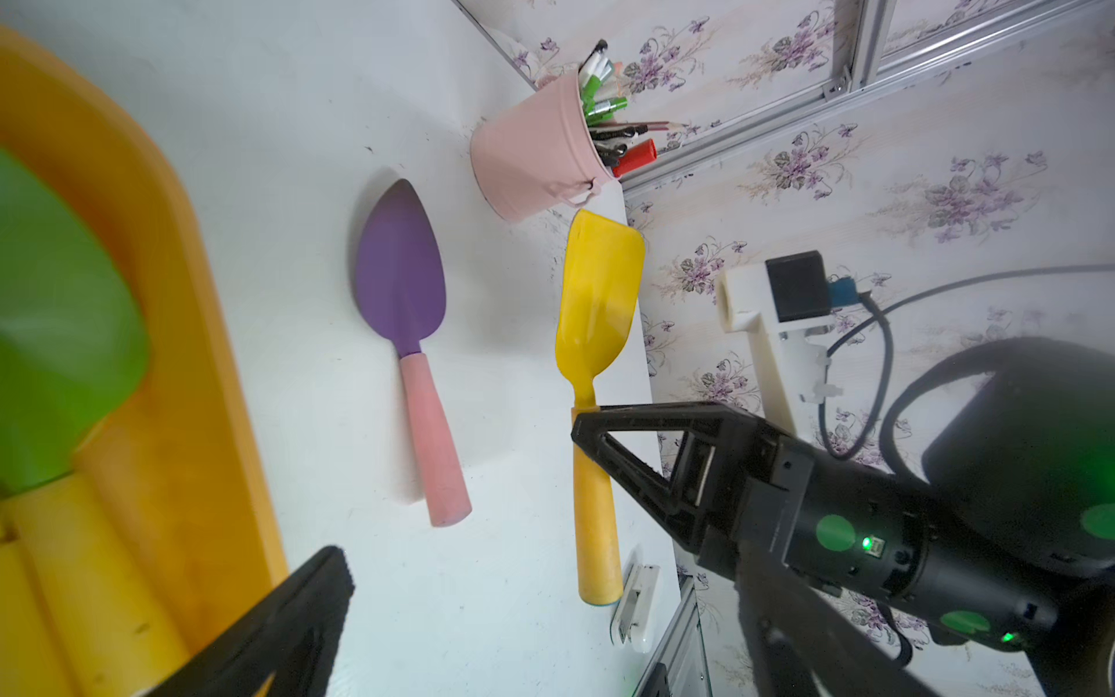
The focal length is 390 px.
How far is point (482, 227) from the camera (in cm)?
36.5
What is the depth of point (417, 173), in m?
0.31
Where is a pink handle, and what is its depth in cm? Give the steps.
Pixel: (435, 453)
Edge pixels: (413, 354), (453, 523)
Span in the image = sqrt((453 - 413)^2 + (523 - 354)^2) = 174 px
Physical span ≈ 10.3 cm
Distance = focal length * physical span / span in the image = 390 * 10.3 / 174 = 23.1 cm
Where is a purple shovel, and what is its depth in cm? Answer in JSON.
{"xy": [400, 277], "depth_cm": 26.9}
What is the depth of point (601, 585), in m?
0.21
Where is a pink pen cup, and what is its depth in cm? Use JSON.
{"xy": [536, 161], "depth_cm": 34.0}
